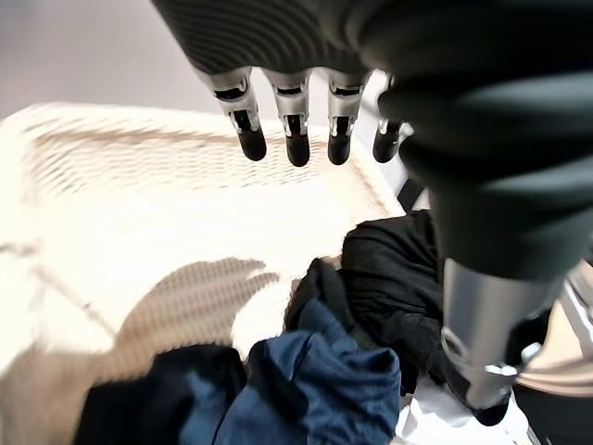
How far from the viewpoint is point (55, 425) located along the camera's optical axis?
18.5 cm

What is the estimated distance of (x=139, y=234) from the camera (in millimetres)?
268

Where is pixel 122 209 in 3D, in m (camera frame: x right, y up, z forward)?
(-0.168, 0.028, 0.271)

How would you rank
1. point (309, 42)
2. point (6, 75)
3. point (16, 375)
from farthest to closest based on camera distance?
point (6, 75) → point (16, 375) → point (309, 42)

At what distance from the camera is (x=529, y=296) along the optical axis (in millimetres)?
76

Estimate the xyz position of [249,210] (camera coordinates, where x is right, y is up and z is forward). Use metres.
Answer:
(-0.062, 0.033, 0.336)

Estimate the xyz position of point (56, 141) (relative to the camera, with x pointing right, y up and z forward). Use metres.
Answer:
(-0.198, 0.079, 0.234)

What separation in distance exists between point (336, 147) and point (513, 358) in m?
0.129

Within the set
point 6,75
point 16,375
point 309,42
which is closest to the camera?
point 309,42

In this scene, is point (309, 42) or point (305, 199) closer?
point (309, 42)

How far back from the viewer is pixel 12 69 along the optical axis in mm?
258

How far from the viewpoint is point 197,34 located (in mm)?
75

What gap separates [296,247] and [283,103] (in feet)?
0.704

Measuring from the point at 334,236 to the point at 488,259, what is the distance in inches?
12.05

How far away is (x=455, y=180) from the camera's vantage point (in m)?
0.059

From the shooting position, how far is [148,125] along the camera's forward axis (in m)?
0.261

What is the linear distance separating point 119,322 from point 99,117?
0.169 metres

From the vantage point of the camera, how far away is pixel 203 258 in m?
0.285

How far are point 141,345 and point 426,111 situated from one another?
0.255 metres

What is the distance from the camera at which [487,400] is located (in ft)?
0.406

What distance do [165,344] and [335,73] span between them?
232 millimetres

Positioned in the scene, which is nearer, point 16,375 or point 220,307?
point 16,375
